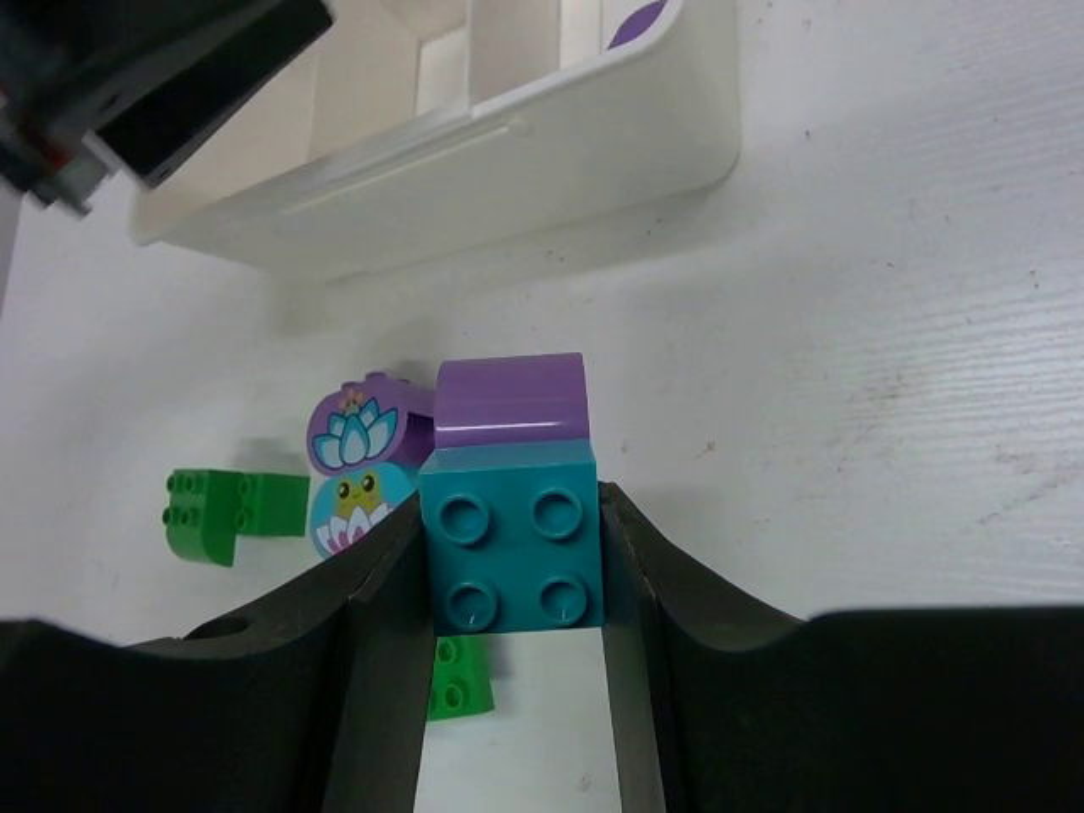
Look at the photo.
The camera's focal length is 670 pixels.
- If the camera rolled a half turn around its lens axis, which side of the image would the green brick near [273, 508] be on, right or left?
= right
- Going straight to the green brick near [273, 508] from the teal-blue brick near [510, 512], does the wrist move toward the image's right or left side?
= left
